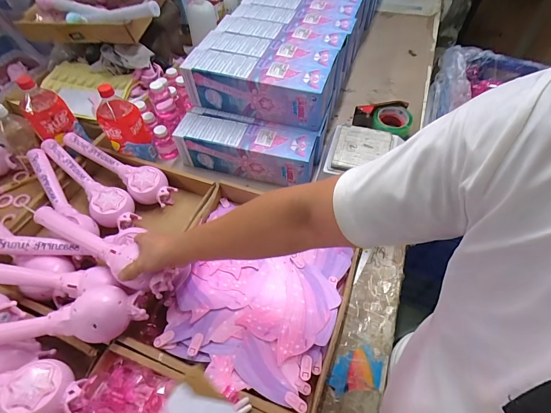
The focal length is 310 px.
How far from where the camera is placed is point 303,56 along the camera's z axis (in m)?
0.74

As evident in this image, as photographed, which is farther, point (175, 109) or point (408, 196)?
point (175, 109)

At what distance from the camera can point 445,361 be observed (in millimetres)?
264

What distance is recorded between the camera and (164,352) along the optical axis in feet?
1.71

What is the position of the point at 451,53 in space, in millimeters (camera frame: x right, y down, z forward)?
(525, -457, 919)

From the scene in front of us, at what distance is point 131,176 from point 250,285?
1.265ft

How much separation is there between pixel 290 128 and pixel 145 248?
447 mm

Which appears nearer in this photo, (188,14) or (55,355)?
(55,355)

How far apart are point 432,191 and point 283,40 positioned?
2.265 ft

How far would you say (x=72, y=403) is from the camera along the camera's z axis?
439 mm

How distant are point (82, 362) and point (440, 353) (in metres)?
0.57

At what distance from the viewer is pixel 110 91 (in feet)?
2.27

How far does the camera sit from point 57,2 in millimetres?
893

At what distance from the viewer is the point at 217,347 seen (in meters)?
0.52

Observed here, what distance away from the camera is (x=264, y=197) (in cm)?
37.7

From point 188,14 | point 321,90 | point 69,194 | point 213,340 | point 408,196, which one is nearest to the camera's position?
point 408,196

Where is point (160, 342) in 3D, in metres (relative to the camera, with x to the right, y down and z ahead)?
(-0.196, 0.232, 0.526)

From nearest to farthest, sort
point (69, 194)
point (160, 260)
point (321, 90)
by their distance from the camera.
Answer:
point (160, 260) → point (321, 90) → point (69, 194)

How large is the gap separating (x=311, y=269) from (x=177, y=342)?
27.2cm

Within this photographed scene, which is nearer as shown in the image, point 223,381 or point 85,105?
point 223,381

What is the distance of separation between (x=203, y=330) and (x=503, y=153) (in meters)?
0.50

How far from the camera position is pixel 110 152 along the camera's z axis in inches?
31.26

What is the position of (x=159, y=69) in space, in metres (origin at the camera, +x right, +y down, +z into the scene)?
(-0.363, -0.431, 0.966)
